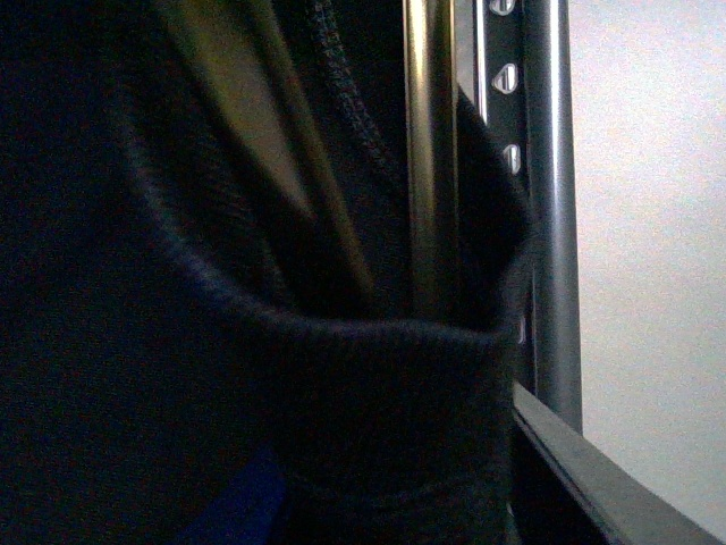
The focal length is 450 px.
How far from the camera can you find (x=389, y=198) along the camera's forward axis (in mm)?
93

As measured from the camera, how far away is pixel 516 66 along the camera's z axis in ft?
0.903

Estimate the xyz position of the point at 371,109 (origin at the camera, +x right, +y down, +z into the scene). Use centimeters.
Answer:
(0.2, -3.5, 9.3)

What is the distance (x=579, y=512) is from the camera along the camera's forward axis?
0.200 feet

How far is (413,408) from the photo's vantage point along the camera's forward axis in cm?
6.2

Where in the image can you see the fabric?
(227, 341)

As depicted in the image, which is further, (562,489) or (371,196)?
(371,196)

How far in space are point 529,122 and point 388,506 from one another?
10.50 inches

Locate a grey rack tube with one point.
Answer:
(556,227)

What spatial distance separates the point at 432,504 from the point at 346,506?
0.038 feet

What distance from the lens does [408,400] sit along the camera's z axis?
2.41 inches

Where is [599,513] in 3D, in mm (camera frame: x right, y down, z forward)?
(31, 31, 59)

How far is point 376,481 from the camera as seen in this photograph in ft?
0.201

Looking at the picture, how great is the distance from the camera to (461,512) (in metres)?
0.060

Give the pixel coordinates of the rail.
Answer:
(507, 80)

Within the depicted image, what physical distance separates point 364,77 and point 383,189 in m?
0.024

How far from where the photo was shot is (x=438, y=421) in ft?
0.208
